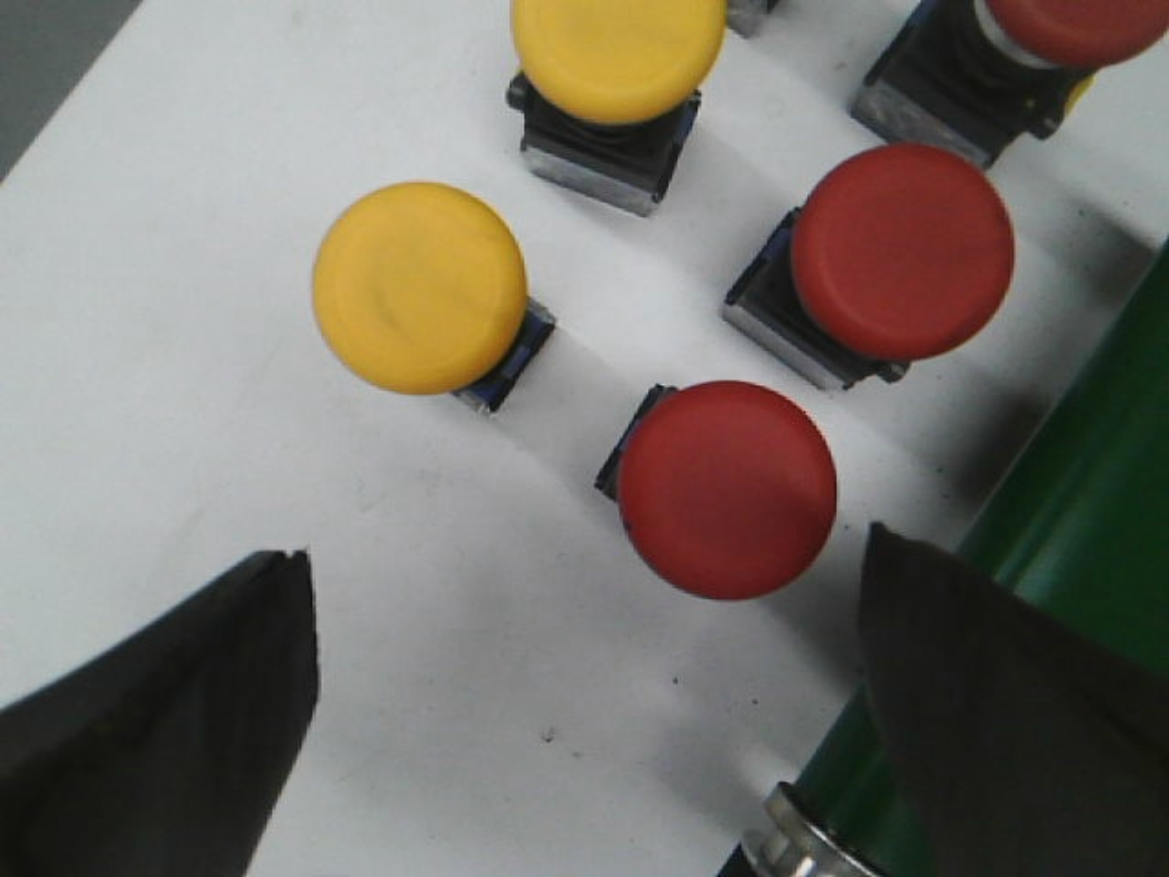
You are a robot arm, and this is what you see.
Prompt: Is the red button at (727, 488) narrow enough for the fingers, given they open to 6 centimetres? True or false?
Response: True

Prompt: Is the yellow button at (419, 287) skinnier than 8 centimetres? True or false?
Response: True

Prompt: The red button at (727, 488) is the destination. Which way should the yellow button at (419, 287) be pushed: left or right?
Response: right

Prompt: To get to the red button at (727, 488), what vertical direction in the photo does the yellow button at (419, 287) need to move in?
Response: down

